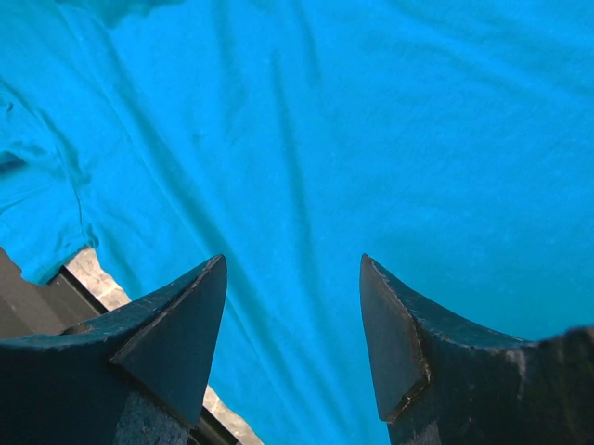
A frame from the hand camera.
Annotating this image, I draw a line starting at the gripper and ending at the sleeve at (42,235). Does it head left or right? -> left
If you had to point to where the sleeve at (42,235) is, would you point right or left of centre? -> left
